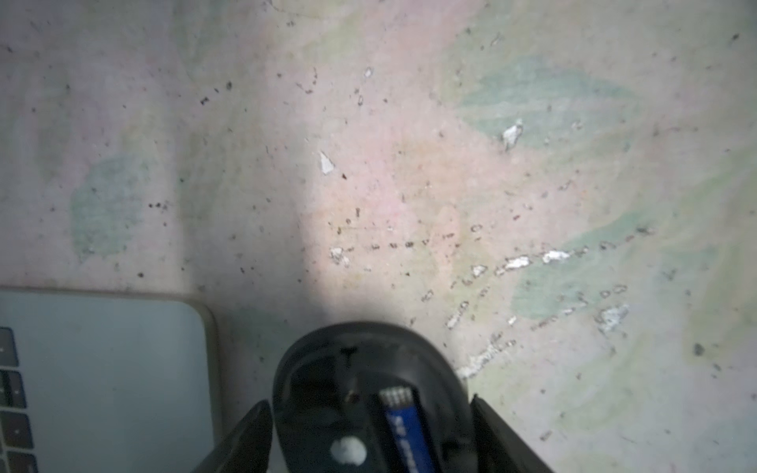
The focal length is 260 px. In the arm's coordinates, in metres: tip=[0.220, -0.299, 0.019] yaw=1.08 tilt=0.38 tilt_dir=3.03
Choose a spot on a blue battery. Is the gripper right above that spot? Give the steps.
Blue battery: pixel (407, 430)
Spot straight below the gripper: (370, 403)
Offset right in the image ≈ 0.013 m
Offset up in the image ≈ 0.003 m
Image right, in the arm's axes = (cos(yaw), sin(yaw)) = (cos(1.08), sin(1.08)) = (0.471, 0.882)
Image up, in the arm's axes = (-sin(yaw), cos(yaw)) = (-0.882, 0.471)
Move = offset right × image right + offset up × image up = 0.013 × (0.471, 0.882) + 0.003 × (-0.882, 0.471) = (0.003, 0.013) m
Target = tip + move = (0.220, -0.299) + (0.003, 0.013) = (0.223, -0.286) m
Distance to move = √(0.003² + 0.013²) = 0.013 m
Lined up (within 0.02 m)? 0.013 < 0.02, so yes
